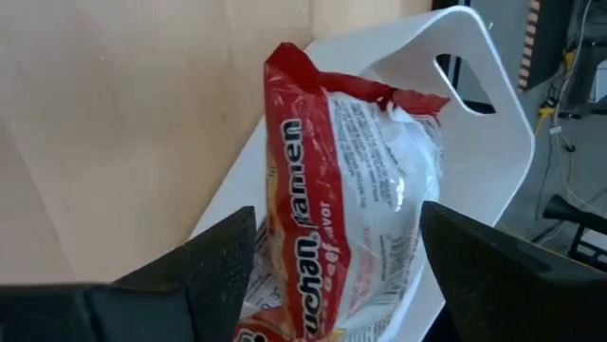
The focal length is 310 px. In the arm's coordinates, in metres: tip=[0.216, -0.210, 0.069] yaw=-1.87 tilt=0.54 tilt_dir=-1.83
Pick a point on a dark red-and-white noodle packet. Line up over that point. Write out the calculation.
Dark red-and-white noodle packet: at (351, 180)
Where the gripper would land: (332, 222)
Error right in the image ~ -0.001 m
Error up in the image ~ 0.019 m
Image right, in the arm's axes = (cos(yaw), sin(yaw)) = (cos(-1.87), sin(-1.87)) = (-0.295, -0.956)
Image up, in the arm's axes = (-sin(yaw), cos(yaw)) = (0.956, -0.295)
Move = error right * image right + error up * image up = -0.001 * (-0.295, -0.956) + 0.019 * (0.956, -0.295) = (0.018, -0.005) m
Target = tip + move = (0.216, -0.210) + (0.018, -0.005) = (0.234, -0.215) m
Length of the move = sqrt(0.018**2 + (-0.005)**2) = 0.019 m
Lined up to begin with (within 0.02 m)? 0.019 < 0.02, so yes
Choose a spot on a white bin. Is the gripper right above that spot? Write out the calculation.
White bin: at (474, 114)
Where the gripper would land: (332, 222)
Error right in the image ~ 0.117 m
Error up in the image ~ 0.026 m
Image right, in the arm's axes = (cos(yaw), sin(yaw)) = (cos(-1.87), sin(-1.87)) = (-0.295, -0.956)
Image up, in the arm's axes = (-sin(yaw), cos(yaw)) = (0.956, -0.295)
Move = error right * image right + error up * image up = 0.117 * (-0.295, -0.956) + 0.026 * (0.956, -0.295) = (-0.010, -0.120) m
Target = tip + move = (0.216, -0.210) + (-0.010, -0.120) = (0.206, -0.330) m
Length of the move = sqrt((-0.010)**2 + (-0.120)**2) = 0.120 m
Lined up (within 0.02 m)? 0.120 >= 0.02, so no
